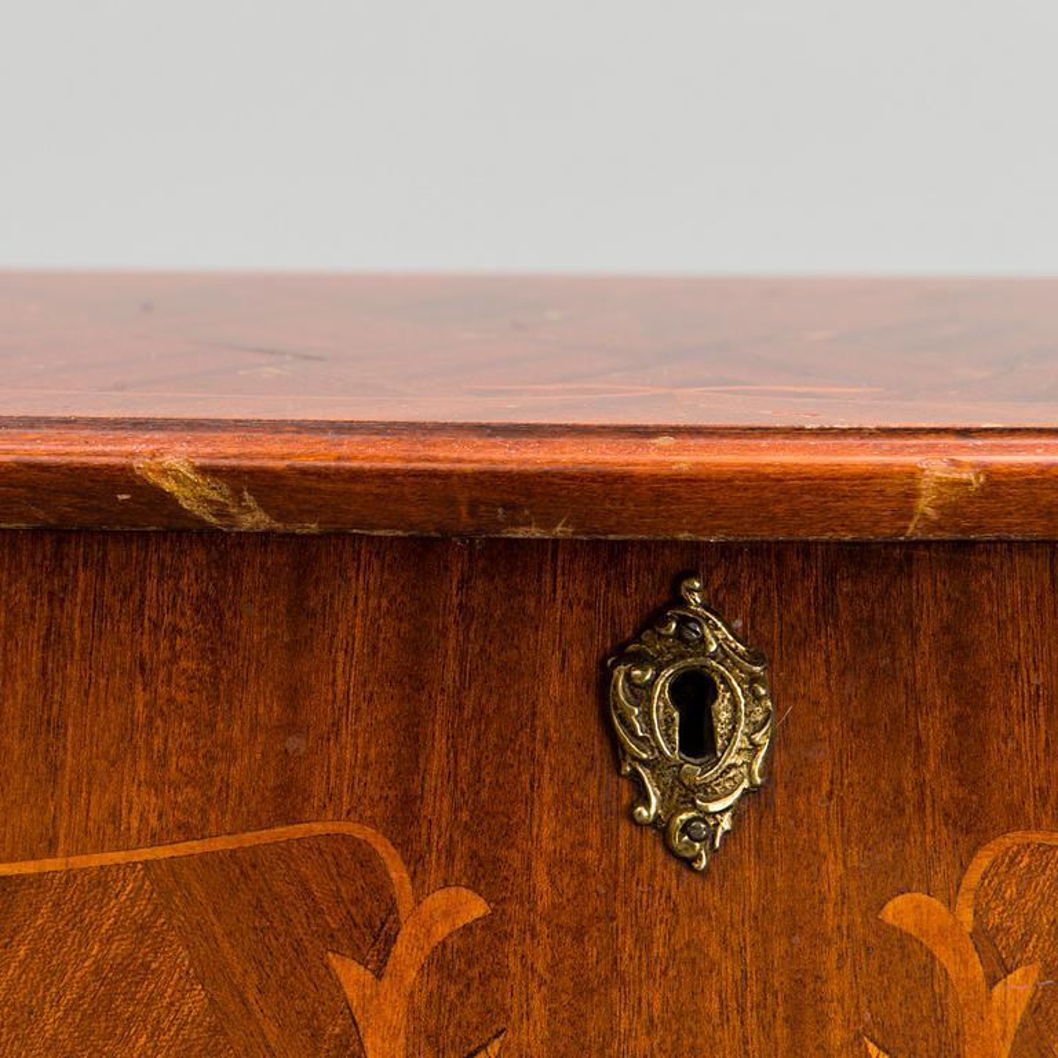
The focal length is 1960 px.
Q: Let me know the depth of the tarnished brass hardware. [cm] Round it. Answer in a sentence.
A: That's 38 centimeters.
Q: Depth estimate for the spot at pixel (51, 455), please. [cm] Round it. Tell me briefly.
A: Looks like 33 centimeters.
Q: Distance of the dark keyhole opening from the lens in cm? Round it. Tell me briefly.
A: Roughly 37 centimeters from the viewpoint.
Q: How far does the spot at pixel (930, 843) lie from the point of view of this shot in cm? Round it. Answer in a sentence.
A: The camera is 36 centimeters from the spot at pixel (930, 843).
